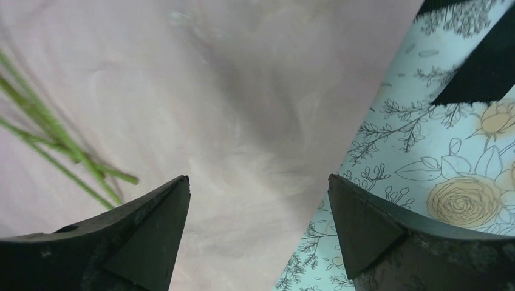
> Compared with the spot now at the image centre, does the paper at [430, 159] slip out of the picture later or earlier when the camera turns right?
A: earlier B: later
B: later
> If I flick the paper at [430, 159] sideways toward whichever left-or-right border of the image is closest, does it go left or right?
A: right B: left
A: right
